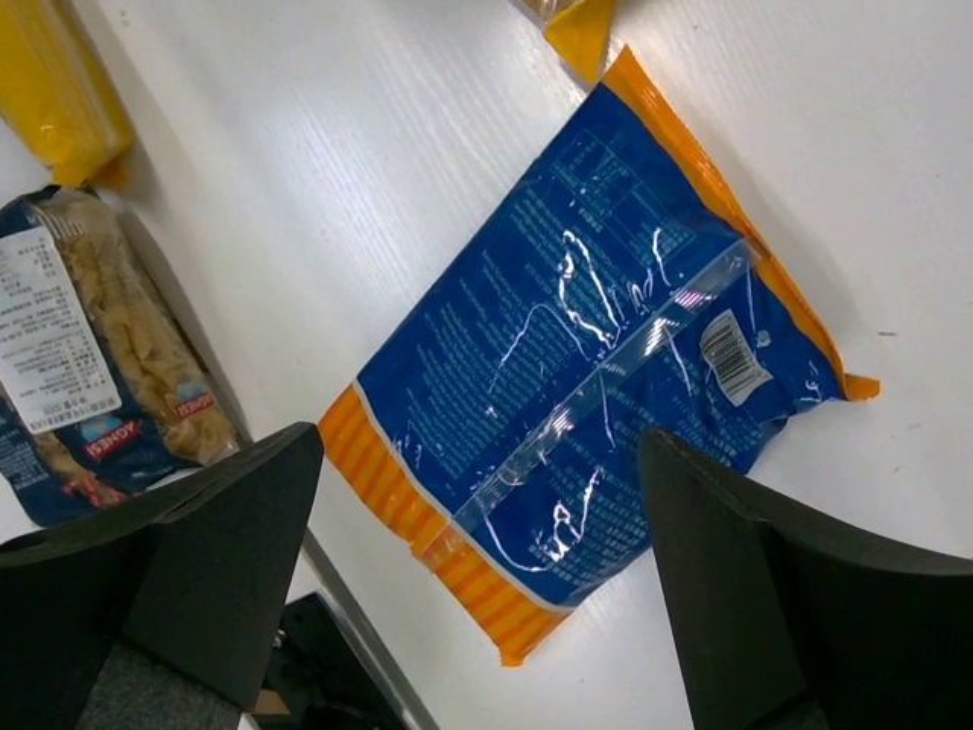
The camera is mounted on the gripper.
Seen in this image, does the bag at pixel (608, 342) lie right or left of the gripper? Right.
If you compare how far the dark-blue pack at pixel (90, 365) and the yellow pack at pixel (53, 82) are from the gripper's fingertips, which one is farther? The yellow pack.
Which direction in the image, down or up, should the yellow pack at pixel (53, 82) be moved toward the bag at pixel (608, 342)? Down.
